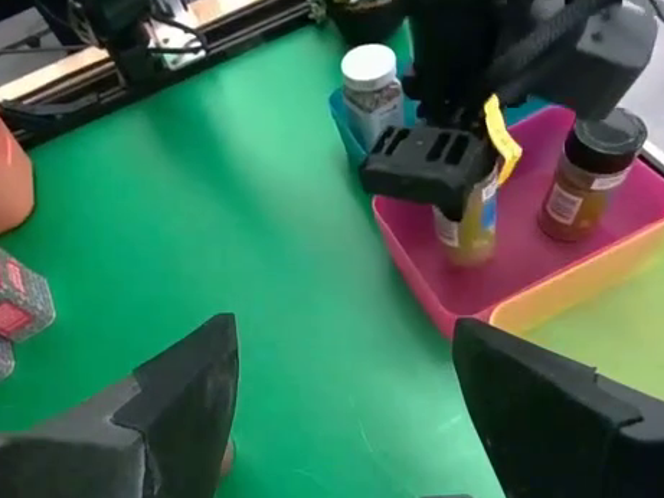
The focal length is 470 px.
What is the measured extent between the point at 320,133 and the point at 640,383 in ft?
1.204

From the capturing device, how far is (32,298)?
0.422m

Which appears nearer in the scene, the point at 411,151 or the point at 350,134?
the point at 411,151

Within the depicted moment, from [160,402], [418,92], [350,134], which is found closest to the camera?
[160,402]

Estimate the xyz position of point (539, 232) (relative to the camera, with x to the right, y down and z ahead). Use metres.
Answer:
(0.176, -0.014, 0.408)

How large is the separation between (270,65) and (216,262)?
29.1 centimetres

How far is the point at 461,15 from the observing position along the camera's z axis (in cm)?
22.5

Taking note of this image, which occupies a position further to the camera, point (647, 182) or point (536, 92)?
point (647, 182)

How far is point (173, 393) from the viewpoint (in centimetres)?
6.6

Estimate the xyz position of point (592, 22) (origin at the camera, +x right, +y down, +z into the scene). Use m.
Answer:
(0.124, -0.109, 0.231)

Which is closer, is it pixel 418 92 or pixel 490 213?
pixel 418 92

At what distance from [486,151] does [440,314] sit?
0.137m

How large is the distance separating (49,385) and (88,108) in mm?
361

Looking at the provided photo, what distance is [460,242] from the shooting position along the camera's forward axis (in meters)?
0.360

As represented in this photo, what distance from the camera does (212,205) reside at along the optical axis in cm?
48.8

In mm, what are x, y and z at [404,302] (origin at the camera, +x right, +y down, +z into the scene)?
(60, 45, 396)

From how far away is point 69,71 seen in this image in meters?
0.645

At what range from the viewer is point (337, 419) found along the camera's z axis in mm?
353

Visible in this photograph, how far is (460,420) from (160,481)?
12.41 inches

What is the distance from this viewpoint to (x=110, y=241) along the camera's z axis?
1.588ft

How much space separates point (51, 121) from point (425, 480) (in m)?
0.589

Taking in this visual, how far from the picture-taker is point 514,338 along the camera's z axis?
0.092 meters

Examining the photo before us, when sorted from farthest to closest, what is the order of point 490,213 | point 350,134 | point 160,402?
point 350,134 > point 490,213 > point 160,402
